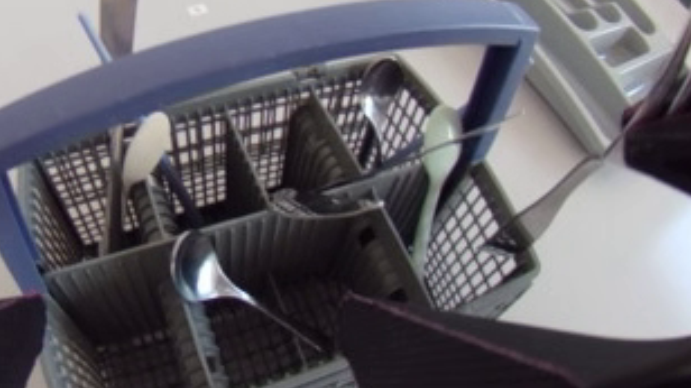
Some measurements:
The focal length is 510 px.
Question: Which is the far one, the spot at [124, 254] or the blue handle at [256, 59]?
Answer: The spot at [124, 254].

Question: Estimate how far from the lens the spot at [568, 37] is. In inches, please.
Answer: Roughly 19.6 inches.

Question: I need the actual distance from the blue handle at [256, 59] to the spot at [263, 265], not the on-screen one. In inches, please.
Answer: Roughly 5.8 inches.

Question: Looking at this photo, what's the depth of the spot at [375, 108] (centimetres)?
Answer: Roughly 29.8 centimetres.

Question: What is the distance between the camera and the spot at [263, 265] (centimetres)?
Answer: Roughly 25.8 centimetres.

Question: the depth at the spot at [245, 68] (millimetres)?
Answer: Roughly 131 millimetres.

